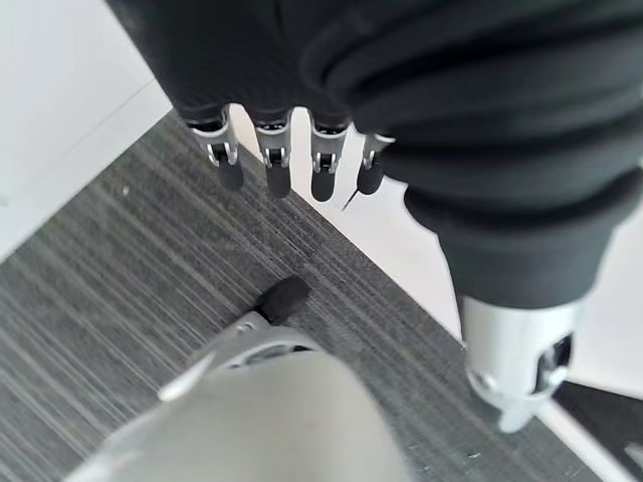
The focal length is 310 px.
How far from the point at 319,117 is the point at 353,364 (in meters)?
0.551

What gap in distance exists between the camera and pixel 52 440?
552 mm

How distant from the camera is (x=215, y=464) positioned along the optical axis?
15.7 centimetres

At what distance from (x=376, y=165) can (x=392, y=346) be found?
1.756 feet

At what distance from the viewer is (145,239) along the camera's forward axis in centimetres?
60.7

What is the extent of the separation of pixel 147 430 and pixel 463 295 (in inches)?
7.75

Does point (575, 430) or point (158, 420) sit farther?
point (575, 430)

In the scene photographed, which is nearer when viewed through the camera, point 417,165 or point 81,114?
point 417,165

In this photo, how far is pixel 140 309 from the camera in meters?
0.592

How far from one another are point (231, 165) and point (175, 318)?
523 mm

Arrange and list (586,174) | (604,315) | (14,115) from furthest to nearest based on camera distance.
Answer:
(14,115)
(604,315)
(586,174)

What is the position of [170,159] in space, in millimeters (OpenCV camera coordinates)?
(-315, -197, 624)

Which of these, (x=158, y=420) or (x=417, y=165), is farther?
(x=158, y=420)

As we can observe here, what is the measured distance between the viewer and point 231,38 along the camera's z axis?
6.6 centimetres

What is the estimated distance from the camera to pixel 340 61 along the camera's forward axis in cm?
6.0

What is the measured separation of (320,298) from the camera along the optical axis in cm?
62.5

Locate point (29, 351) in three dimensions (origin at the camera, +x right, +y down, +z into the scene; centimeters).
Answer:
(-54.1, 16.9, 56.4)

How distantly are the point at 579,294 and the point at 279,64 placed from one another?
81 mm

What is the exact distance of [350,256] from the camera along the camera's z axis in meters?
0.638

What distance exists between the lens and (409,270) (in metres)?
0.625

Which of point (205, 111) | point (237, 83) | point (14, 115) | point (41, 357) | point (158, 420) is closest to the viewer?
point (237, 83)

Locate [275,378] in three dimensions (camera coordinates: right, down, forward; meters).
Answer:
(-0.034, 0.076, 0.200)

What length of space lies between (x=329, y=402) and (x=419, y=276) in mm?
470
